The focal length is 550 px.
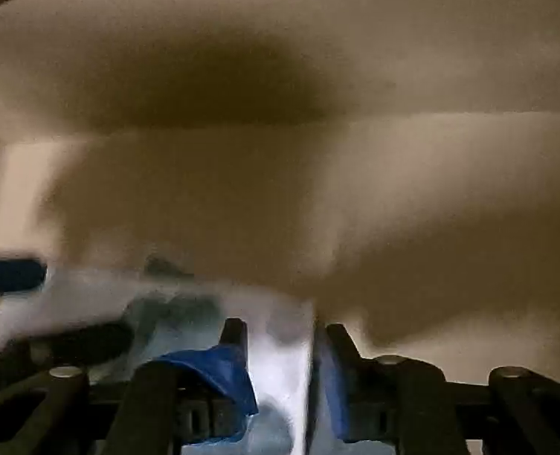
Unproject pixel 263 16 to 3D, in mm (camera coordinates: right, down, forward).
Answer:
(-4, -54, 135)

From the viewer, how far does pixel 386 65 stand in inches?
5.91

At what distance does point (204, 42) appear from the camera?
150mm

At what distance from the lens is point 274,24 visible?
13.8cm

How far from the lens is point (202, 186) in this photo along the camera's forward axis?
7.74 inches

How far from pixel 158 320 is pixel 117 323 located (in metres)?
0.015

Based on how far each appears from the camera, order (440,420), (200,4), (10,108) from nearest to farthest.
(440,420) < (200,4) < (10,108)

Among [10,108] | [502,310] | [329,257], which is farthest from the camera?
[10,108]

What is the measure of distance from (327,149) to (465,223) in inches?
2.03

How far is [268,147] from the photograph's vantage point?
0.621ft

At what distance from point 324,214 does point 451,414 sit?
0.110 meters

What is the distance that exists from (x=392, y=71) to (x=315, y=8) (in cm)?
3.5

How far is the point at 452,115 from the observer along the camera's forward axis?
0.168m

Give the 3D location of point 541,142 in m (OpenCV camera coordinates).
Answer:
(0.081, -0.026, 0.157)

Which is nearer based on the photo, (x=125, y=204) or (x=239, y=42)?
(x=239, y=42)

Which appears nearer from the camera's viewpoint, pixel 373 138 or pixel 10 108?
pixel 373 138

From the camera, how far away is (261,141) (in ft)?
0.625

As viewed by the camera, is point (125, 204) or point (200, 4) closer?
point (200, 4)

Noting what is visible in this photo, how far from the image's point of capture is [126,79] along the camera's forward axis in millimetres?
175

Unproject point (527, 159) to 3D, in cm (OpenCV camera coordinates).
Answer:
(7.6, -2.0, 15.7)

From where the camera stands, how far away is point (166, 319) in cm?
18.7

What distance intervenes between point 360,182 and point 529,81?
0.204 ft

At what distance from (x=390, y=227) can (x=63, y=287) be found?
130 mm
